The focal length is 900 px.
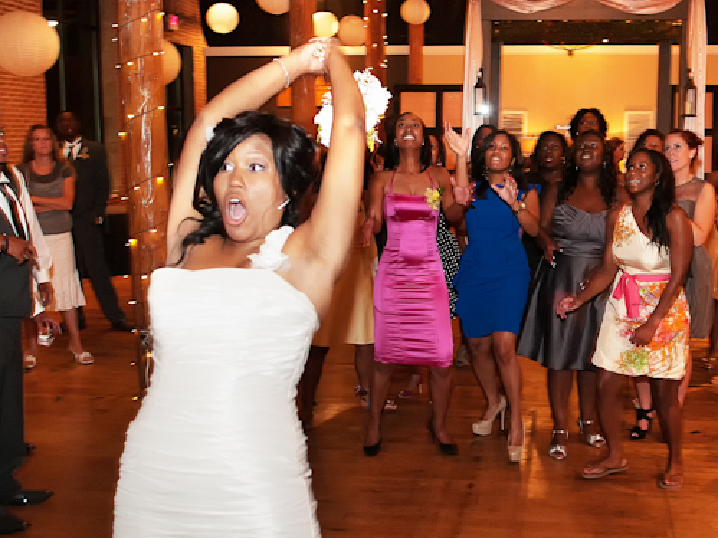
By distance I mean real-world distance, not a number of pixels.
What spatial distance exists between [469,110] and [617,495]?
4736mm

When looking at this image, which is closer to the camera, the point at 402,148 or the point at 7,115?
the point at 402,148

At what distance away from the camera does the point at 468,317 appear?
4.13 metres

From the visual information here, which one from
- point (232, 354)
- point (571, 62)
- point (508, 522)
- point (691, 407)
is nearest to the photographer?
point (232, 354)

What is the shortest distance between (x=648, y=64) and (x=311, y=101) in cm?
1005

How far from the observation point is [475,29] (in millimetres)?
7901

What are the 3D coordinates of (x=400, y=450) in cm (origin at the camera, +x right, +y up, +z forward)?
(20, -86, 430)

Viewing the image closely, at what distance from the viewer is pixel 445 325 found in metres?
4.09

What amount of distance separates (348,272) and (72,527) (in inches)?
68.0

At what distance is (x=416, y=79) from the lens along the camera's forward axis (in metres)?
13.5

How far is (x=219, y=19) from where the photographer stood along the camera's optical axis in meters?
11.2

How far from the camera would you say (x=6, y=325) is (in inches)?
141

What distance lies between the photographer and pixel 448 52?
15.8 meters

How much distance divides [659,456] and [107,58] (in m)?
10.8

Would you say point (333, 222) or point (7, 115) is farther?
point (7, 115)

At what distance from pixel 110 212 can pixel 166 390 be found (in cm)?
818

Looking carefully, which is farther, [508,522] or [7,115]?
[7,115]

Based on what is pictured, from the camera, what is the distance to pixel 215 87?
16829 millimetres

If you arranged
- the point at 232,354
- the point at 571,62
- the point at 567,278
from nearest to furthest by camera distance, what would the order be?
the point at 232,354, the point at 567,278, the point at 571,62

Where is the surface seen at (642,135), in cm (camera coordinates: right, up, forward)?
(150, 71, 462)

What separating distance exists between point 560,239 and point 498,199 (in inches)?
13.5

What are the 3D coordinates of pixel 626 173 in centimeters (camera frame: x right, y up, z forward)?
(110, 39, 358)

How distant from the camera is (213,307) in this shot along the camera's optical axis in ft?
5.04
